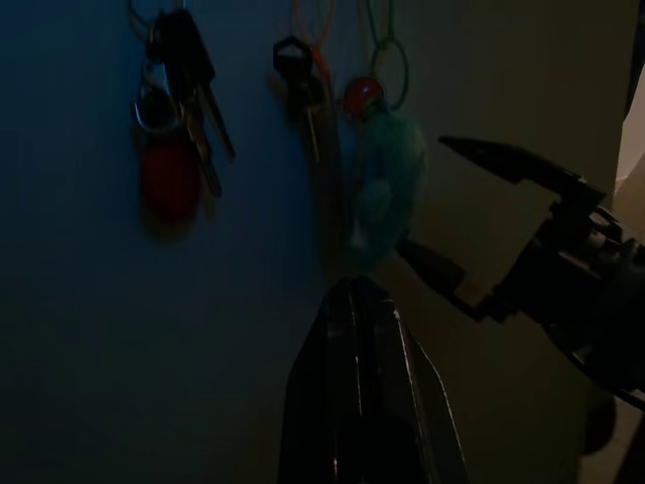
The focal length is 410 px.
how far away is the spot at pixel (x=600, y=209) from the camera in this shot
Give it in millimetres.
210 mm
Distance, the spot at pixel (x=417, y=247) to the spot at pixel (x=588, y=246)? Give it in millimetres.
86 mm
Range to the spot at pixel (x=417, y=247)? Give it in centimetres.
24.5 cm
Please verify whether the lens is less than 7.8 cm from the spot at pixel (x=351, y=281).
no
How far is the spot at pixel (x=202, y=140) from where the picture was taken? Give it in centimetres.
18.6 cm
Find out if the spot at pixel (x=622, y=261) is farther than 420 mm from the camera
no
